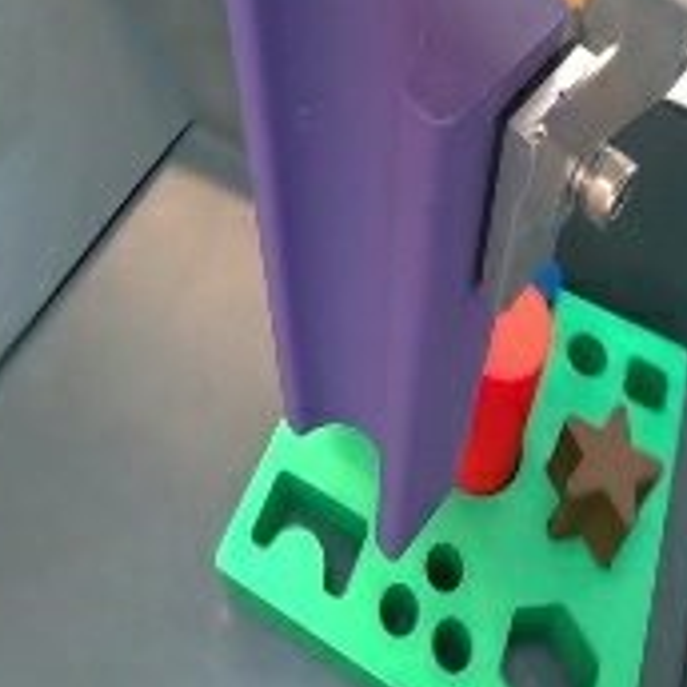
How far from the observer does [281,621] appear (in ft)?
1.23

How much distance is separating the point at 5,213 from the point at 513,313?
1.316 feet

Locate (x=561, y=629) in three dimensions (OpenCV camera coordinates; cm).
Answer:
(12.6, 12.3, 36.2)

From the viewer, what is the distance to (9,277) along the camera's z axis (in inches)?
19.40

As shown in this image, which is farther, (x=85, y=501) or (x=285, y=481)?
(x=85, y=501)

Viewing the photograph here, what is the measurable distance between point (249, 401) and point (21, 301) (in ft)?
0.63

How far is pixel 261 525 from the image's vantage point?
389mm

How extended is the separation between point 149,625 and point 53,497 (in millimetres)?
102

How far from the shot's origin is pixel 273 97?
139mm

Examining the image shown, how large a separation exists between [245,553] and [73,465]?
0.524 feet

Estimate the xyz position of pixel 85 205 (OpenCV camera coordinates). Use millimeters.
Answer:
(-216, -88, 528)

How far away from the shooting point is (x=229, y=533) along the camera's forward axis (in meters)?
0.38

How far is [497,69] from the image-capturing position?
3.96 inches

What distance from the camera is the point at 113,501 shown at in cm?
44.1

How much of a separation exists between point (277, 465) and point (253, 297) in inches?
5.72

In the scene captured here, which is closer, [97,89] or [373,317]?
[373,317]

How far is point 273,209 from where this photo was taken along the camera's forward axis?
0.528 feet

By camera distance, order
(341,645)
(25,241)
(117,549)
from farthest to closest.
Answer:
1. (25,241)
2. (117,549)
3. (341,645)

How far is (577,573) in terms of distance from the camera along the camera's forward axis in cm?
35.5

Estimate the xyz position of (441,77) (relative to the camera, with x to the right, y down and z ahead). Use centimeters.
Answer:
(1.6, -3.3, 10.1)

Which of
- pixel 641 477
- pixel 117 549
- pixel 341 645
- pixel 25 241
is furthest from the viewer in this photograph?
pixel 25 241

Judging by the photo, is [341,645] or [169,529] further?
[169,529]

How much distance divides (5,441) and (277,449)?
0.21 meters
